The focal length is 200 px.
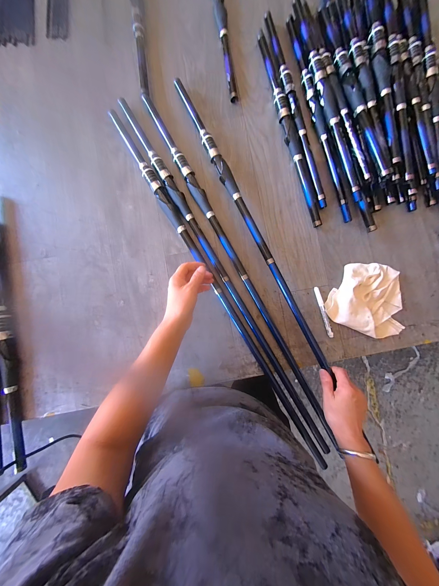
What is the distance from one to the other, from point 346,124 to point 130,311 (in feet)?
2.173

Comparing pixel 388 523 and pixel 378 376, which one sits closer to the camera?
pixel 388 523

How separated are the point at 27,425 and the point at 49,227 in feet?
4.368

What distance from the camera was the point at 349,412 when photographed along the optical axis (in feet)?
1.220

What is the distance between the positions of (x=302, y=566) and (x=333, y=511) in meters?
0.062

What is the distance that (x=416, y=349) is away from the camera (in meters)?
1.273

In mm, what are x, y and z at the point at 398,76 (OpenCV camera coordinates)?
(406, -491, 463)

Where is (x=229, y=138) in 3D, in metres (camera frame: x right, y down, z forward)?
(0.025, -0.390, 0.516)

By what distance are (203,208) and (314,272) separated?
30.8cm

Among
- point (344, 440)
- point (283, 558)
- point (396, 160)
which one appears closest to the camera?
point (283, 558)

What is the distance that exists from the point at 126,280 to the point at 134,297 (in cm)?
4.3

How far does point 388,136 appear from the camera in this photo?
0.443 m

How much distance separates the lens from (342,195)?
494 mm

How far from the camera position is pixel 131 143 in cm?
48.7

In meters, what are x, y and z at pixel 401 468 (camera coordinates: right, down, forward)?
(1.068, 1.030, 1.201)

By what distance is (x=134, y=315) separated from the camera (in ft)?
1.558

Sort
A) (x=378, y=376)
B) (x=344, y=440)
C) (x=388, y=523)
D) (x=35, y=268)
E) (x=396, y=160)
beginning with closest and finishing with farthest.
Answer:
(x=388, y=523) → (x=344, y=440) → (x=396, y=160) → (x=35, y=268) → (x=378, y=376)

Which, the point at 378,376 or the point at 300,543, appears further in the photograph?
the point at 378,376

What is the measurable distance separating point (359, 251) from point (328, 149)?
263 millimetres

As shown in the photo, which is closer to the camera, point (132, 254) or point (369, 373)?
point (132, 254)

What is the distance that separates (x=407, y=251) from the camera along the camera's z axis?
0.501 m

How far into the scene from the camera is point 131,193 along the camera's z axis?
0.495 metres

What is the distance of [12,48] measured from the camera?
20.19 inches
